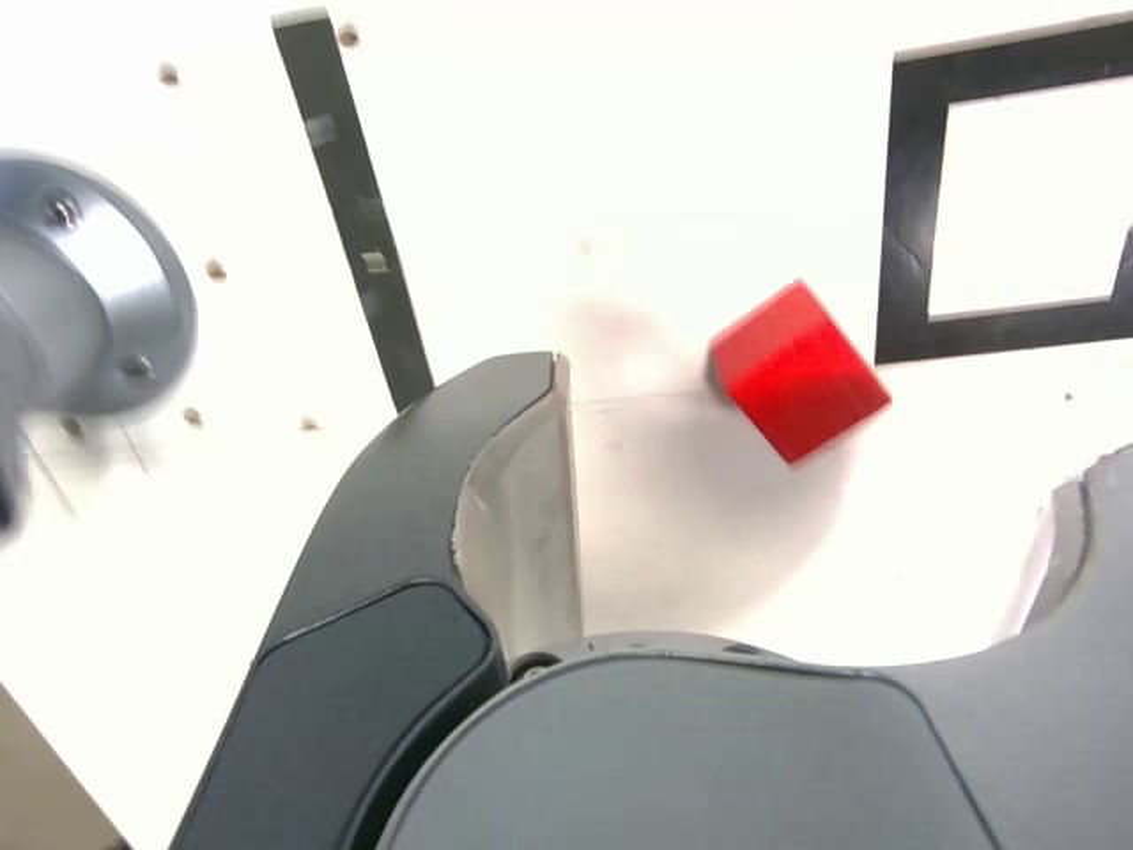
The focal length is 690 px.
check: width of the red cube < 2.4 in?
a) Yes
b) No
a) Yes

